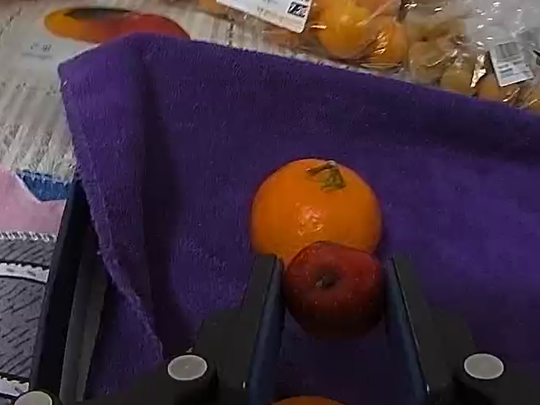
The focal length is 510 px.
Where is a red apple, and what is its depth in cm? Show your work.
Location: (333, 292)
Endpoints: (333, 243), (333, 338)
Size in the image = 338 - 243 = 95 px
Actual size ~ 2.1 cm
Distance from the camera = focal length * actual size / size in the image = 510 * 2.1 / 95 = 11.3 cm
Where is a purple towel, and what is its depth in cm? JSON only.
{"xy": [508, 209], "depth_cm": 23.9}
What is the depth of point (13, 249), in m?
0.139
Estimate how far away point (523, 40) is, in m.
0.311
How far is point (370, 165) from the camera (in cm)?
22.7
